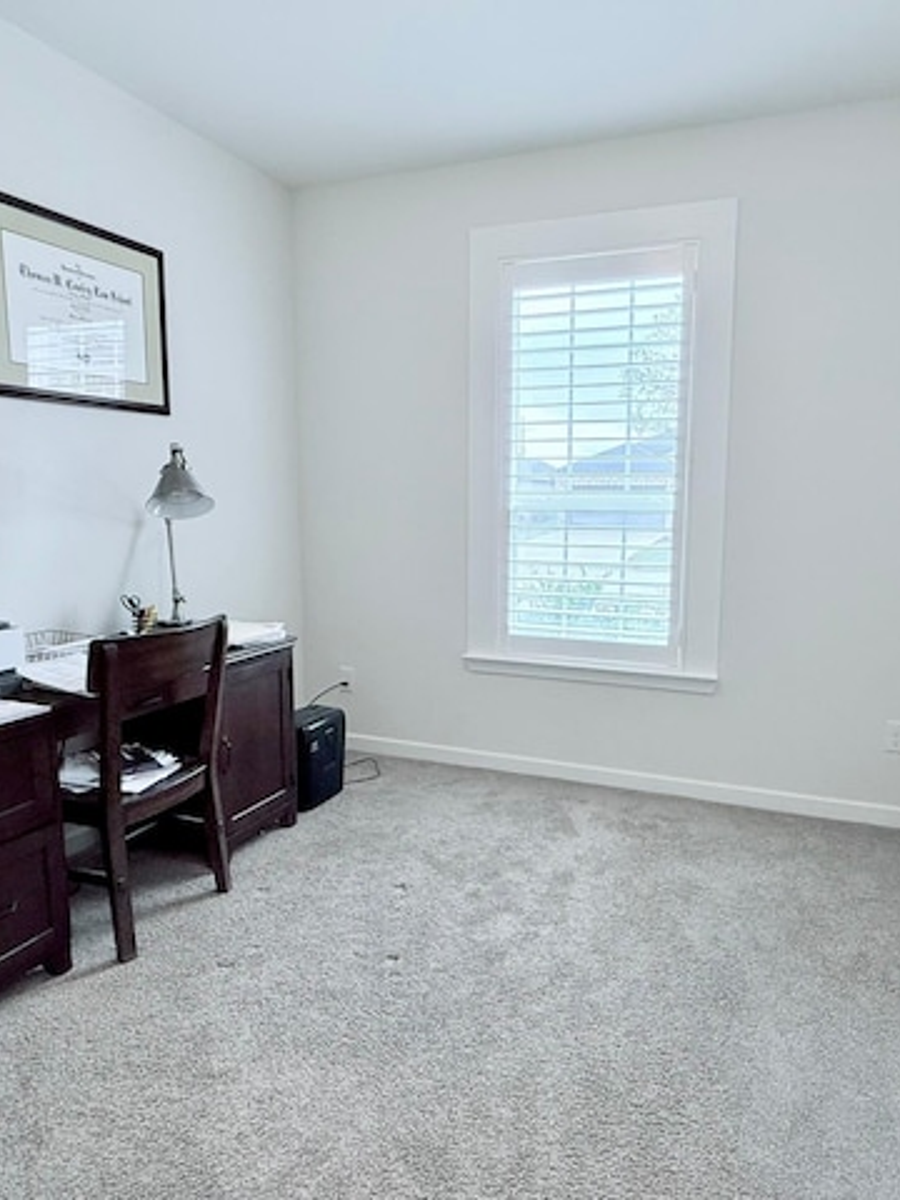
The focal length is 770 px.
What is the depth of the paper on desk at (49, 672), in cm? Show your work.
Edges: (19, 669), (87, 669)
Physical size ≈ 18.4 cm
Size in pixels = 87 − 19 = 68 px
Depth = focal length × physical size / size in pixels = 770 × 18.4 / 68 = 208.4 cm
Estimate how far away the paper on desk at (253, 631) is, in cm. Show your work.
Edges: (227, 633), (287, 635)
Physical size ≈ 21.2 cm
Size in pixels = √((287 − 227)² + (635 − 633)²) = 60 px
Depth = focal length × physical size / size in pixels = 770 × 21.2 / 60 = 272.1 cm
